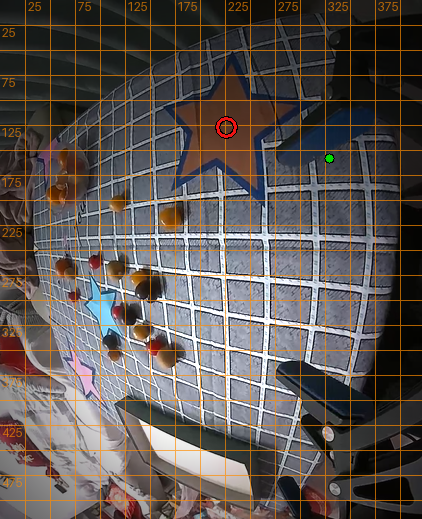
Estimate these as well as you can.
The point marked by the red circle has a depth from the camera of 192 mm.
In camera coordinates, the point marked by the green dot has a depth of 150 mm.
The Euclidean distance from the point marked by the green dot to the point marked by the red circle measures 98 mm.
